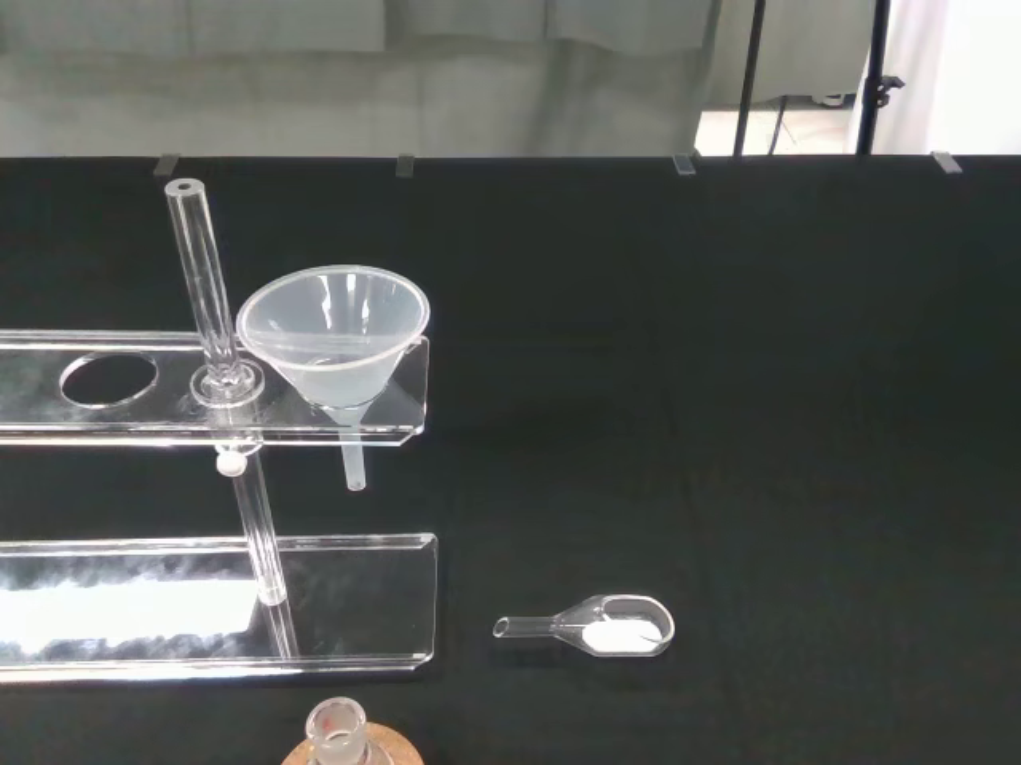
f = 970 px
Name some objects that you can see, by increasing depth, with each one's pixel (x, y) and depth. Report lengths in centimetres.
- clear plastic funnel: [337, 335], 49.1 cm
- clear glass scoop: [607, 625], 58.2 cm
- clear acrylic funnel stand: [257, 603], 59.7 cm
- gray curtain: [808, 47], 171.2 cm

